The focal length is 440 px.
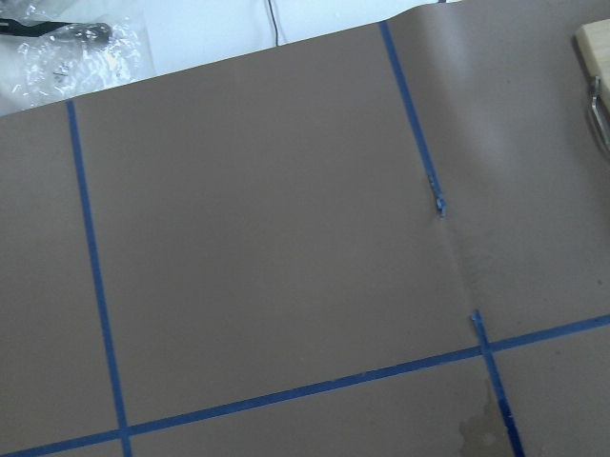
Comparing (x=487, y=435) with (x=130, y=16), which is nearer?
(x=487, y=435)

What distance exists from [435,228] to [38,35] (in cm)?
60.1

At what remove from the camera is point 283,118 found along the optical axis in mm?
524

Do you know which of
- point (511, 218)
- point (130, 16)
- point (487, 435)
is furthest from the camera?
point (130, 16)

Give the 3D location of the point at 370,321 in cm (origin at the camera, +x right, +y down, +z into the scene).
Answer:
(7.0, 9.8, 48.1)

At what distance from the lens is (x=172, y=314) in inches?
19.46

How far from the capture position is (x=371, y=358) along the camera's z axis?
1.556ft

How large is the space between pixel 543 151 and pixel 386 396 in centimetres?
32.4

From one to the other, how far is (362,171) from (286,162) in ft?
0.292

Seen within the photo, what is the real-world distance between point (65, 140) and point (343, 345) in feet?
1.343

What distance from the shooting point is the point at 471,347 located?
47.0 cm

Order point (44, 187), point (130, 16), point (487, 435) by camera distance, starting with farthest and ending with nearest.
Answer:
point (130, 16) > point (44, 187) > point (487, 435)

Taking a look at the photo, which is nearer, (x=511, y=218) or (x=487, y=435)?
(x=487, y=435)

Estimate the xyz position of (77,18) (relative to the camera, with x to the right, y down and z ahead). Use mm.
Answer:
(-329, -307, 636)

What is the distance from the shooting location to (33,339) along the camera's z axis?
49.9 cm

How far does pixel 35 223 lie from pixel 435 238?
46.3 cm

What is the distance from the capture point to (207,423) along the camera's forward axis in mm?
474

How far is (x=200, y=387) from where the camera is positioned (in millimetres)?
480

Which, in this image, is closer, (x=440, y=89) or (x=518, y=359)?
(x=518, y=359)

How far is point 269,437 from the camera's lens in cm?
46.7

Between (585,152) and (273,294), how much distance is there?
0.386m

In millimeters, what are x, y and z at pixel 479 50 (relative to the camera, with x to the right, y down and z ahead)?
(206, -214, 524)

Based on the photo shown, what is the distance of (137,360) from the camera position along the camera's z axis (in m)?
0.489
